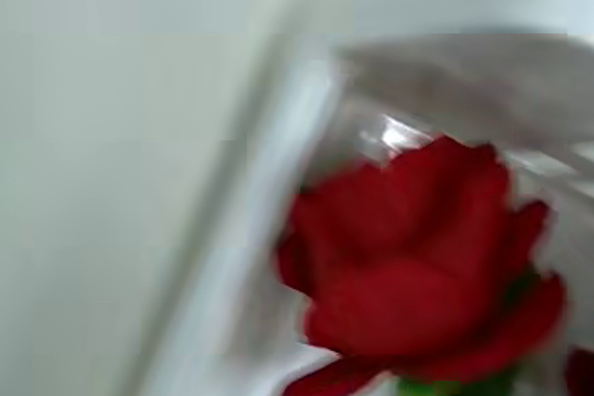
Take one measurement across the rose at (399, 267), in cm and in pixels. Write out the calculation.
Actual size ≈ 7.4 cm
Edges: (381, 164), (419, 380)
Apparent size = sqrt((419 - 381)^2 + (380 - 164)^2) = 219 px
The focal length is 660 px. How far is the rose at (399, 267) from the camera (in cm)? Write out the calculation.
Depth = focal length * actual size / apparent size = 660 * 7.4 / 219 = 22.3 cm
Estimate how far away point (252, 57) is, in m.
0.243
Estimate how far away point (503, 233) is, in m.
0.211
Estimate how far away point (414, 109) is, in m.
0.247
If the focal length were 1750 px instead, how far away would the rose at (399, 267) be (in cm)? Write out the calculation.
Depth = focal length * actual size / apparent size = 1750 * 7.4 / 219 = 59.1 cm
